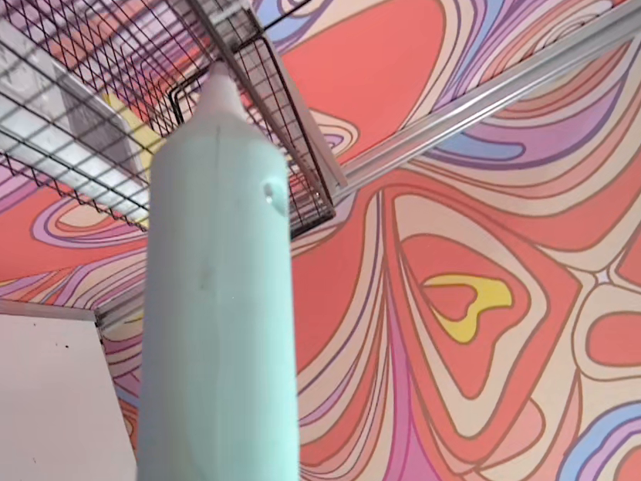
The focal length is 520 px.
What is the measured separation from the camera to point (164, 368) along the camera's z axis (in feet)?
0.241

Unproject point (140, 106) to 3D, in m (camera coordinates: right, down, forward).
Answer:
(-0.172, -0.118, 0.472)

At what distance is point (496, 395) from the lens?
2.343 feet

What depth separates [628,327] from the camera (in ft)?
2.306

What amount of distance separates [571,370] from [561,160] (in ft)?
0.821

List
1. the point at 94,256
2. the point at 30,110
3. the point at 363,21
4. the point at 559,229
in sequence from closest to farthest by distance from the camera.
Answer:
the point at 30,110
the point at 363,21
the point at 94,256
the point at 559,229

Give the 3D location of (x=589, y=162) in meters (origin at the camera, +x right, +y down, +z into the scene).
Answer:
(0.326, -0.089, 0.751)

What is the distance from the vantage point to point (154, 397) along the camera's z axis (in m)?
0.072

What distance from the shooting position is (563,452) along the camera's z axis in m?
0.687

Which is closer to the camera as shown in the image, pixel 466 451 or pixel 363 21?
pixel 363 21

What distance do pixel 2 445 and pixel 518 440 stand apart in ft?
2.053

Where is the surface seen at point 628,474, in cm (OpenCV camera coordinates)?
(34.4, 25.6, 67.2)

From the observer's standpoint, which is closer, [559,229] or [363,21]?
[363,21]

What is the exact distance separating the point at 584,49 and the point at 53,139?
2.419 ft

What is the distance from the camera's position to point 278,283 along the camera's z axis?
0.086 m

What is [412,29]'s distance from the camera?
59.5 centimetres

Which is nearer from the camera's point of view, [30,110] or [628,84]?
[30,110]

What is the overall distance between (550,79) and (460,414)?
1.391 feet

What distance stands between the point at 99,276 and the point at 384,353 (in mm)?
431

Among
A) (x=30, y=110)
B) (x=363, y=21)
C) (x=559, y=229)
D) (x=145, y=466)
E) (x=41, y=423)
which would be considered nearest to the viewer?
(x=145, y=466)

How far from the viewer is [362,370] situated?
0.753 m

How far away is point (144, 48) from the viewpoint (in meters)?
0.416

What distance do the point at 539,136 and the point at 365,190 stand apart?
22.9cm
